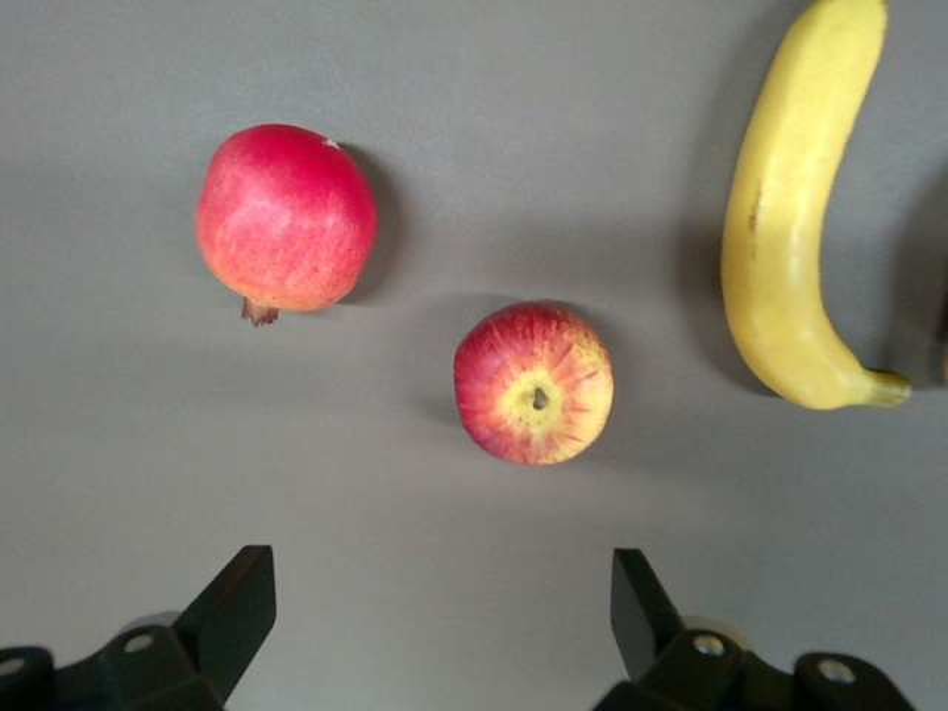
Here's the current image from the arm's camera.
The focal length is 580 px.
(1) If the column index for the apple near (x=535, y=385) were accidentally copied from the long yellow banana, would it be too small or too large, with columns numbered left to right?
Solution: too large
(2) If the long yellow banana and the apple swapped places, which one would move rightward in the picture, the long yellow banana or the apple?
Solution: the apple
